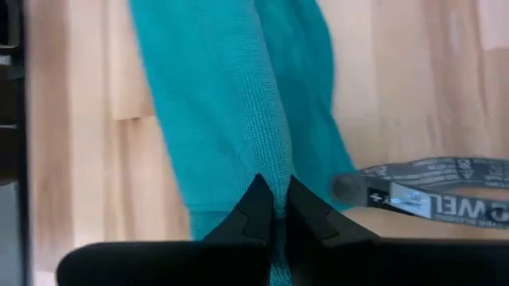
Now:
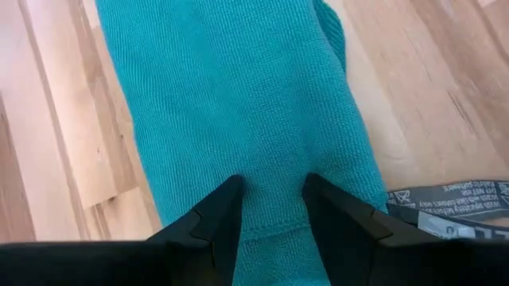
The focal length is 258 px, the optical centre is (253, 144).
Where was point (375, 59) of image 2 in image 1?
[379, 67]
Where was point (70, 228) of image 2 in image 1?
[97, 132]
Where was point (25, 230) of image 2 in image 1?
[63, 124]
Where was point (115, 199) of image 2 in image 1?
[138, 119]
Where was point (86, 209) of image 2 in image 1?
[114, 120]
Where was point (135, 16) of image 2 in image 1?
out of view
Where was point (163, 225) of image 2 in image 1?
[171, 149]
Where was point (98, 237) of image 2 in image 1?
[117, 145]
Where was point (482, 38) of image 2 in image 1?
[471, 75]
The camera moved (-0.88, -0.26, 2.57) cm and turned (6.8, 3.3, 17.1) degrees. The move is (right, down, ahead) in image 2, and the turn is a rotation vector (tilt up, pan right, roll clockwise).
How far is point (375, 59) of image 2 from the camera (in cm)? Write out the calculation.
Same point in image 1: (379, 67)
Lens distortion: small
Without the rotation = (379, 67) rotated by (-6.8, -3.3, -17.1) degrees = (335, 71)
Disparity in x = 335 - 375 = -40 px
Pixels from centre = 335 - 253 = 82 px
Depth = (focal length × move right - pixels from centre × move ahead) / disparity = (258 × (-0.88) - 82 × 2.57) / (-40) = (-227.04 - 210.74) / (-40) = -437.78 / (-40) = 10.9 cm
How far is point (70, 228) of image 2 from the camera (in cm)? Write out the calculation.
Same point in image 1: (97, 132)
Lens distortion: small
Without the rotation = (97, 132) rotated by (-6.8, -3.3, -17.1) degrees = (82, 213)
Disparity in y = 213 - 228 = -15 px
Pixels from centre = 213 - 144 = 69 px
Depth = (focal length × move down - pixels from centre × move ahead) / disparity = (258 × (-0.26) - 69 × 2.57) / (-15) = (-67.08 - 177.33) / (-15) = -244.41 / (-15) = 16.3 cm
